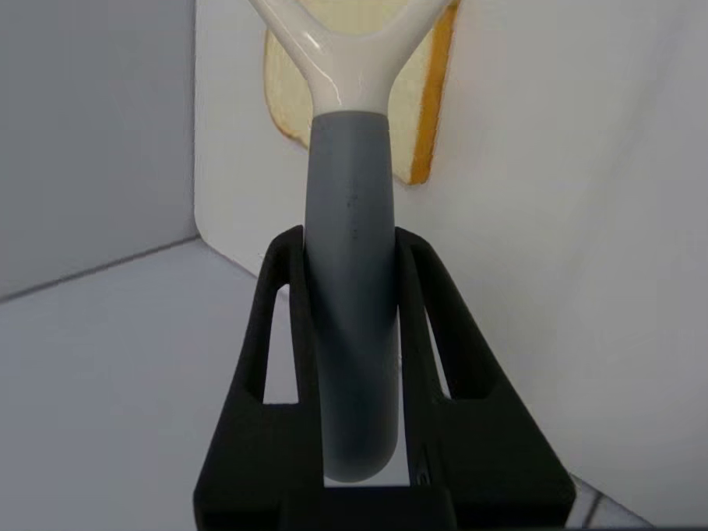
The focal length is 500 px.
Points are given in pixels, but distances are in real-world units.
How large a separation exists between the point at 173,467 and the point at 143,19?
332 millimetres

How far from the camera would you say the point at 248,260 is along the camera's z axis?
0.470 m

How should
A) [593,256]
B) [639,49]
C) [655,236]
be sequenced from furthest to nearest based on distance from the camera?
[593,256]
[655,236]
[639,49]

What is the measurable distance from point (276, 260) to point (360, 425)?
41mm

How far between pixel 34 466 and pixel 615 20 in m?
0.376

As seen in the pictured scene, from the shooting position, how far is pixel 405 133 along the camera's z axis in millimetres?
298

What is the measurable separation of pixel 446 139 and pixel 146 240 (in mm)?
311

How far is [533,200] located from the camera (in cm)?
28.5

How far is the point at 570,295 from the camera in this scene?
290 mm

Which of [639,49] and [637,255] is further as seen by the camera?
[637,255]

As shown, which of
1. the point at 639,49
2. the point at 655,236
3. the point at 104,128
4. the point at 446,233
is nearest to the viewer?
the point at 639,49

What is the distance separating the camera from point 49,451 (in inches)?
10.94

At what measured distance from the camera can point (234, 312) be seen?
0.418 meters

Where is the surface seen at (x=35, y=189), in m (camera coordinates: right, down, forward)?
(-0.249, -0.059, 0.373)

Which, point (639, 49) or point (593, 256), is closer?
point (639, 49)

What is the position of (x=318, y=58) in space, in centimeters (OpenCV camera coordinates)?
(-0.8, -4.7, 11.4)

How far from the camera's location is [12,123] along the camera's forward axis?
1.114ft

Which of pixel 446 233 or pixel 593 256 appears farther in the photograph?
pixel 446 233

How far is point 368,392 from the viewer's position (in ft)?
0.364

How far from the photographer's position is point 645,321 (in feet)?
0.884

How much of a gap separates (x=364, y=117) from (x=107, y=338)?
13.00 inches

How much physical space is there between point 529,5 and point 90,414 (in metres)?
0.342

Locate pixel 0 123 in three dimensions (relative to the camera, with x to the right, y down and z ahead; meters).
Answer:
(-0.249, -0.101, 0.334)
